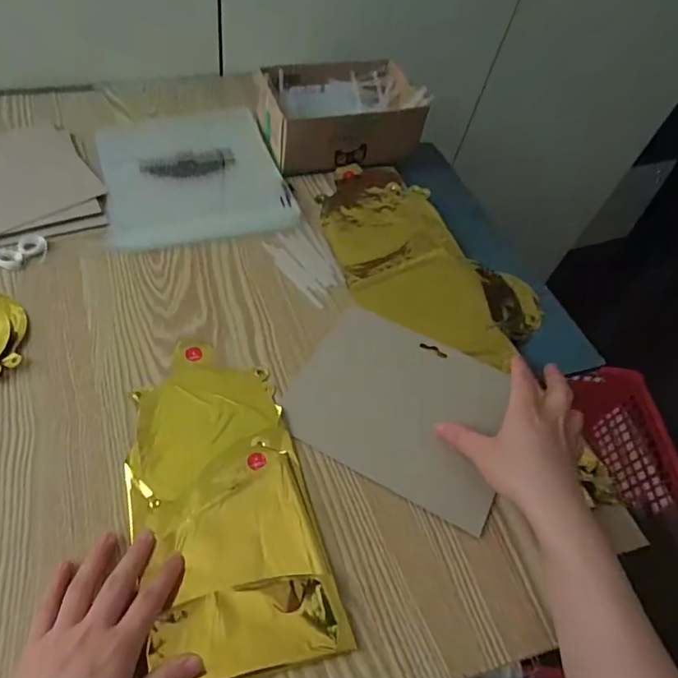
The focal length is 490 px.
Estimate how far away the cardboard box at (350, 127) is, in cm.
62.7
